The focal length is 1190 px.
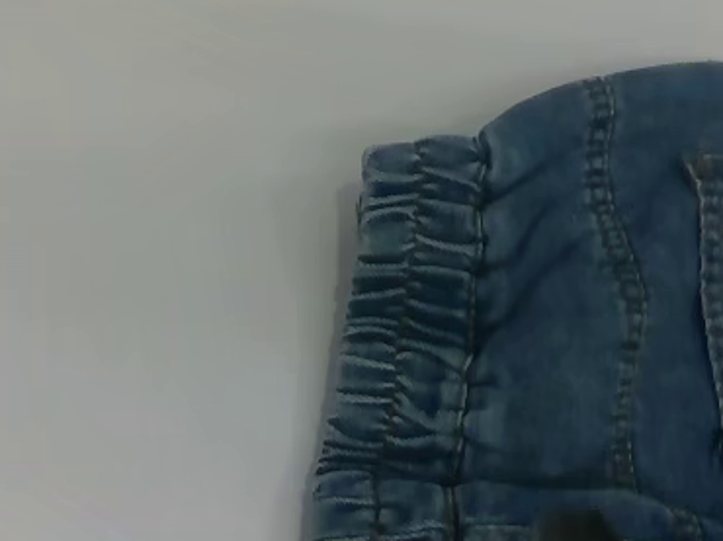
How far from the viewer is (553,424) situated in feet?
1.196

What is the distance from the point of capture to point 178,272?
15.37 inches

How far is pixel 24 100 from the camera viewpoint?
40.4cm

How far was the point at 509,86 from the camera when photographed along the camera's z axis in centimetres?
45.0

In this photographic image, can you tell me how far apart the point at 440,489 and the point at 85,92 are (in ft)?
0.592

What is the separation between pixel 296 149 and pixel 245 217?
0.033 m

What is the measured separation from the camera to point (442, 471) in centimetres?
35.0

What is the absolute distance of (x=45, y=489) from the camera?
0.355 m

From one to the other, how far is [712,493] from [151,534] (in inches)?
6.80

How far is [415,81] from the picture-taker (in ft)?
1.447

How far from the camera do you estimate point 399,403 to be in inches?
14.14

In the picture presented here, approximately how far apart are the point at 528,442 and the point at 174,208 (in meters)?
0.139

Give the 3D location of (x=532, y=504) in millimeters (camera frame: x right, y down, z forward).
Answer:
(50, 69, 347)

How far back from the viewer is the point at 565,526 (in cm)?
34.5

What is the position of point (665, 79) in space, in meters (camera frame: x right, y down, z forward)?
(0.109, -0.068, 0.431)

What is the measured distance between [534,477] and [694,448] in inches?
2.31

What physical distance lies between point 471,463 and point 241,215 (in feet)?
0.384

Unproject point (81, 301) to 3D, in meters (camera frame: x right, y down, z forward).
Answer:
(-0.088, 0.010, 0.380)
